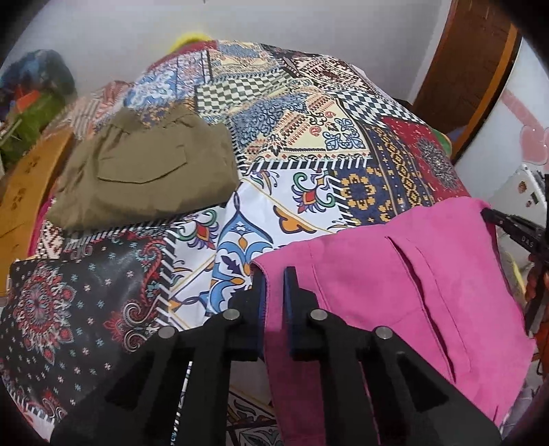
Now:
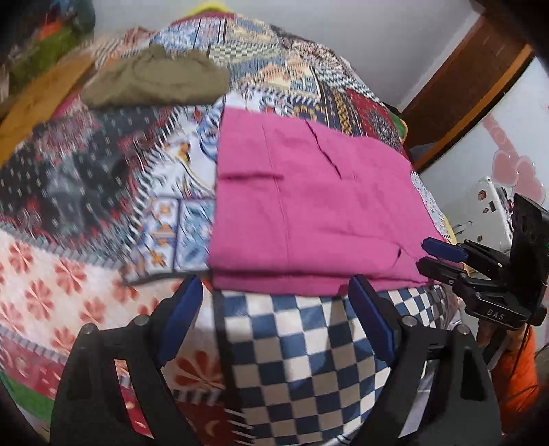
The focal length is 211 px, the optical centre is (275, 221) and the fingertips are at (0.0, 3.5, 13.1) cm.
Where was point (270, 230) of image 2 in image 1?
out of view
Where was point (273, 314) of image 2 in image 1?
out of view
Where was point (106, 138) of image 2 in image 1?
[87, 318]
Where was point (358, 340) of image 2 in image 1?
out of view
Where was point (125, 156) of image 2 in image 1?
[123, 344]
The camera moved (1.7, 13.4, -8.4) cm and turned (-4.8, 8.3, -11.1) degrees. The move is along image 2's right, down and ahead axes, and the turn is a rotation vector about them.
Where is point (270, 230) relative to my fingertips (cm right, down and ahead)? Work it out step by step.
Match in image 1: out of view, so can't triangulate
Estimated depth ≈ 13.0 cm
Right of the camera = (x - centre x) · depth / focal length = (270 - 275) · 13.0 / 211 = -0.3 cm
Down from the camera = (y - centre y) · depth / focal length = (230 - 221) · 13.0 / 211 = 0.6 cm
Offset = (right, down, depth) - fingertips = (-0.3, 0.6, 13.0) - (0.0, 3.5, 13.1) = (-0.3, -2.9, -0.1) cm
Between the fingers? no
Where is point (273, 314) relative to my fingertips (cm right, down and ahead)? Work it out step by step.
Match in image 1: out of view, so can't triangulate
Estimated depth ≈ 11.8 cm
Right of the camera ≈ -0.1 cm
Down from the camera ≈ 5.6 cm
Offset = (right, down, depth) - fingertips = (-0.1, 5.6, 11.8) - (0.0, 3.5, 13.1) = (-0.1, 2.1, -1.3) cm
Between the fingers? maybe
